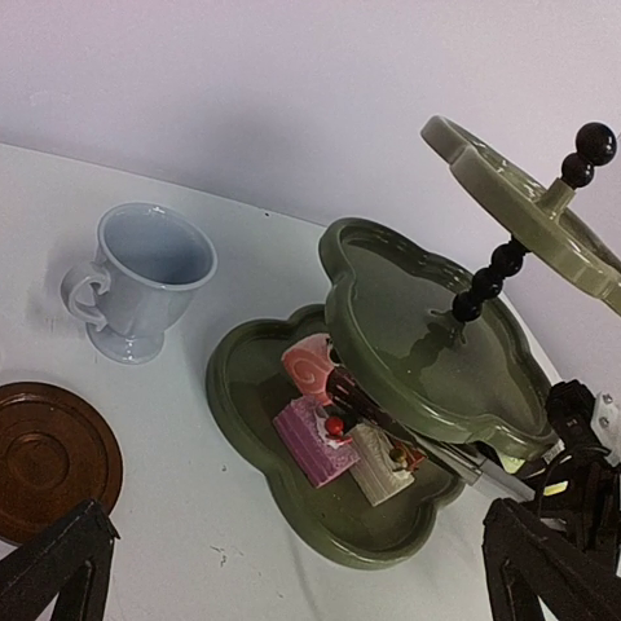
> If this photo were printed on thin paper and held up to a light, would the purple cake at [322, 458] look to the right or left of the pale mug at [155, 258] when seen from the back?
left
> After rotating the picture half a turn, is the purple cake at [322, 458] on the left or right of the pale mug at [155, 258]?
left
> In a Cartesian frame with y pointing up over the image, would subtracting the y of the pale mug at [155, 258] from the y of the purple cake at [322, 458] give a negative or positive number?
negative
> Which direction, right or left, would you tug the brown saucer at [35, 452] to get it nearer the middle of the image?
right
